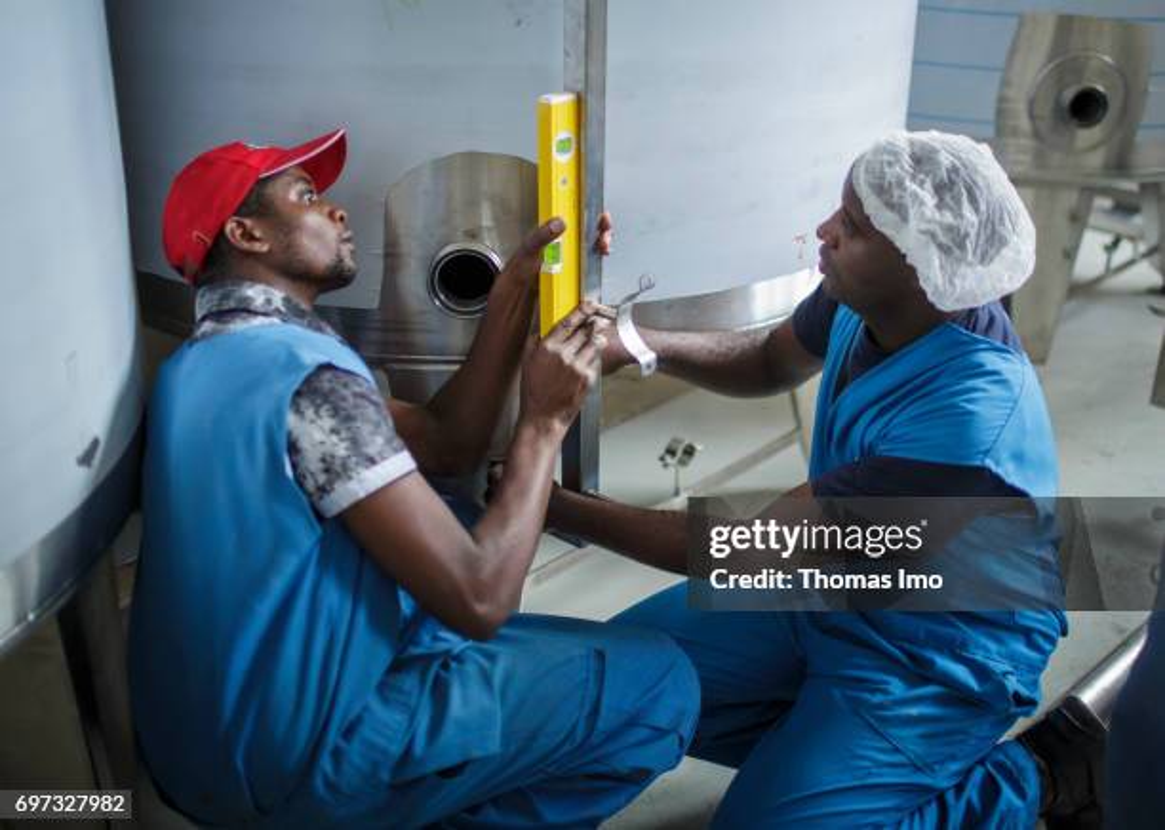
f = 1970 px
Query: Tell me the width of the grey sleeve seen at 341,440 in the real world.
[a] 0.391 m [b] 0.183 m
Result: [b] 0.183 m
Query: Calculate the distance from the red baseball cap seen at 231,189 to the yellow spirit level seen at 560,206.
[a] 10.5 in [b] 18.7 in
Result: [b] 18.7 in
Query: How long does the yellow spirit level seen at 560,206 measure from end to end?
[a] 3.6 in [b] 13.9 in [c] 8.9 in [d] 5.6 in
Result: [b] 13.9 in
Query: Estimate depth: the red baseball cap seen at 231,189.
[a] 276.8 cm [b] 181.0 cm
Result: [a] 276.8 cm
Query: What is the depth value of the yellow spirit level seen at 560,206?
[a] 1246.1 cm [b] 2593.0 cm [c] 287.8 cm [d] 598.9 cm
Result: [c] 287.8 cm
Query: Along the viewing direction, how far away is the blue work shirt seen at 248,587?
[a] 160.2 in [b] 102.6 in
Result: [b] 102.6 in
